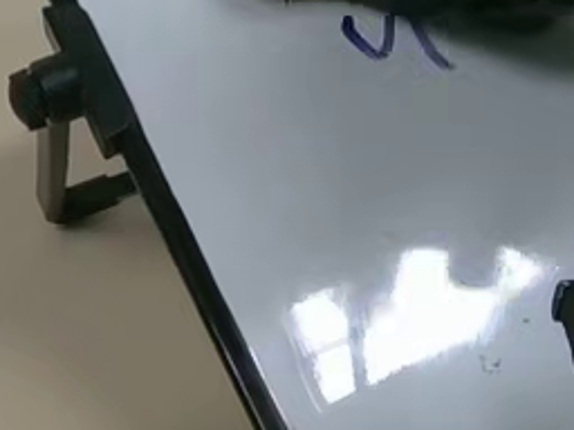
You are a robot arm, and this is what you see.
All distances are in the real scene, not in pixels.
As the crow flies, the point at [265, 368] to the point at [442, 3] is 8 cm.
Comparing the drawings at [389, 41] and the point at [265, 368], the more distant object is the drawings at [389, 41].
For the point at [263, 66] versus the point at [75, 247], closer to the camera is the point at [263, 66].
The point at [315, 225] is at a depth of 17 cm.
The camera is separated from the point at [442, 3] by 19 cm.
